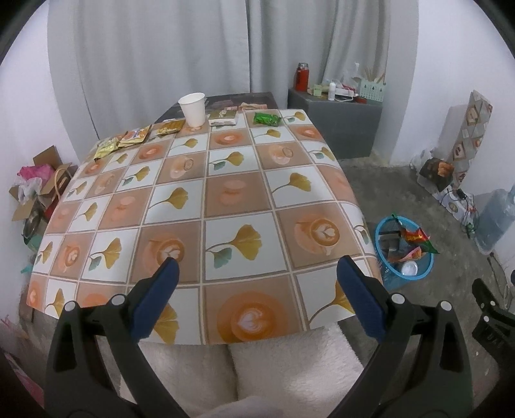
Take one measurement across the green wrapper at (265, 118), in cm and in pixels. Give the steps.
Physical size ≈ 6.7 cm
Opposite edges: (253, 117), (279, 121)
Apparent size = sqrt((279 - 253)^2 + (121 - 117)^2) = 26 px
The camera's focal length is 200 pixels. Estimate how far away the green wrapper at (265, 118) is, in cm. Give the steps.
Depth = focal length * physical size / apparent size = 200 * 6.7 / 26 = 51.5 cm
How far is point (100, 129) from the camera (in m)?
0.973
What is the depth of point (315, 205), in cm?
28.0
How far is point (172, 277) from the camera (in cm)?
9.5
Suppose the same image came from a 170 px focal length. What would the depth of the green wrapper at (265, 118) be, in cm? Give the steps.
Depth = focal length * physical size / apparent size = 170 * 6.7 / 26 = 43.8 cm
